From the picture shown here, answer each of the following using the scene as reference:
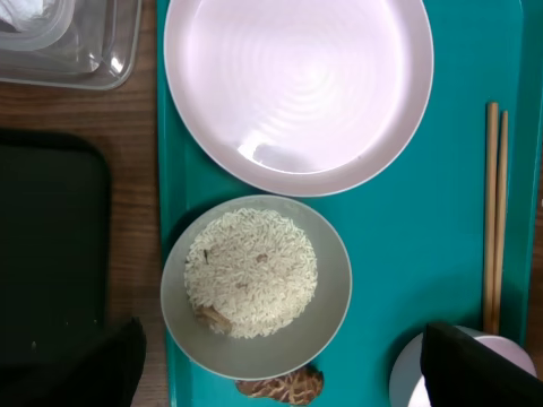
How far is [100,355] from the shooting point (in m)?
0.07

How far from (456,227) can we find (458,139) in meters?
0.07

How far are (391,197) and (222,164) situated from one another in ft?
0.46

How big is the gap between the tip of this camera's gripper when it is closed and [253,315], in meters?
0.18

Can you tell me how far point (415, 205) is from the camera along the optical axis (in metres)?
0.30

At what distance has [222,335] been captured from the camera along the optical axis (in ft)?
0.86

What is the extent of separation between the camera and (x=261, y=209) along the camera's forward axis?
0.856 feet

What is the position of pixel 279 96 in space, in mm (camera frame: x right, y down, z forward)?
(6, -76, 263)

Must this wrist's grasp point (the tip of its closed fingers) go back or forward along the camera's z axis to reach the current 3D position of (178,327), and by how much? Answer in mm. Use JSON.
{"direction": "forward", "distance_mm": 137}

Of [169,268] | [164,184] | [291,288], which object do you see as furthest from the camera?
[291,288]

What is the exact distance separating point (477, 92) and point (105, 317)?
33.8cm

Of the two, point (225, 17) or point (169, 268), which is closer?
point (169, 268)

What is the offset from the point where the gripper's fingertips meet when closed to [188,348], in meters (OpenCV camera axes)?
(-0.054, 0.057, 0.136)

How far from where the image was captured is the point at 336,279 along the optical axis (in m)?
0.25

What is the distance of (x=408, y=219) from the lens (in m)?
0.30

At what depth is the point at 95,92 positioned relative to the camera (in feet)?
0.81

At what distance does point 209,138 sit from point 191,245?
73 mm

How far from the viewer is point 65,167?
24.6 cm

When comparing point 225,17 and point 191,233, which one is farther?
point 225,17

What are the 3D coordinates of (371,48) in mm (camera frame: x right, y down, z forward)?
(74, -114, 267)

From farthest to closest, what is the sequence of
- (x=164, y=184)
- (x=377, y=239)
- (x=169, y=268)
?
(x=377, y=239), (x=164, y=184), (x=169, y=268)

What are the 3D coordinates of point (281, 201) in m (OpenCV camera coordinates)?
(0.007, -0.001, 0.248)

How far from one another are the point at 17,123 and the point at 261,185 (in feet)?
0.53

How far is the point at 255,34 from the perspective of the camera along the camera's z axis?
25.5 cm

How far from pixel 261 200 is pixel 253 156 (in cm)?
3.5

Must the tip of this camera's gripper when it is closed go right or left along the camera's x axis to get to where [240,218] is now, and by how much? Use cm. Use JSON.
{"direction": "left", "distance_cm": 2.4}
